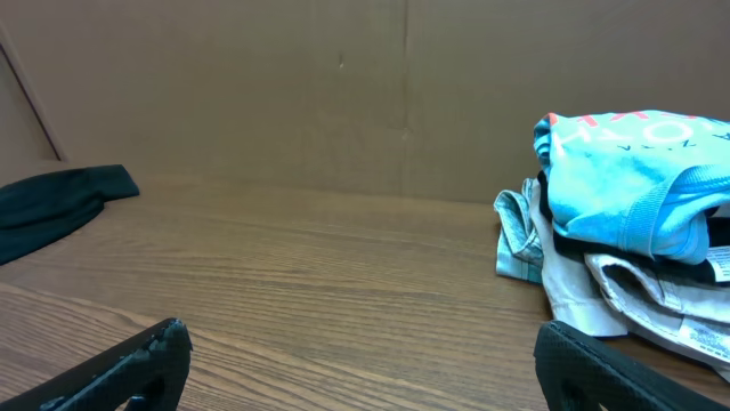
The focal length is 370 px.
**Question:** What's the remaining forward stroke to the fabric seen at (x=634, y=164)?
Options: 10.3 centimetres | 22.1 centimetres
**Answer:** 22.1 centimetres

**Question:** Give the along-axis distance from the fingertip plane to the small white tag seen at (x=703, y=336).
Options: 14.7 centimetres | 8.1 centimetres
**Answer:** 14.7 centimetres

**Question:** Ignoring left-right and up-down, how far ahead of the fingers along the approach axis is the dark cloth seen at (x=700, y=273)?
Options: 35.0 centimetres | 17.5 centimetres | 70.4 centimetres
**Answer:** 17.5 centimetres

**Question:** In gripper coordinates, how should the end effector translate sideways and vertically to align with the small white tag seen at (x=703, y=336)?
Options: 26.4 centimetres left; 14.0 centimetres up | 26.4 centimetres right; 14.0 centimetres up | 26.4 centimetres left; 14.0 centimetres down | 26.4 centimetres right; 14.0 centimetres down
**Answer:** 26.4 centimetres right; 14.0 centimetres down

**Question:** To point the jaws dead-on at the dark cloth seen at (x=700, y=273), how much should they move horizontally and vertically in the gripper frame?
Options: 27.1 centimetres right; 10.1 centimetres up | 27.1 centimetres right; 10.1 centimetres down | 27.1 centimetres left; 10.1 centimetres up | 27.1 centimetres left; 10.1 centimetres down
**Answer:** 27.1 centimetres right; 10.1 centimetres down

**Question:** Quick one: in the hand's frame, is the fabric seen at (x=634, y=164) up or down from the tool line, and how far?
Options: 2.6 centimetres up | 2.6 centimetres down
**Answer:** 2.6 centimetres down

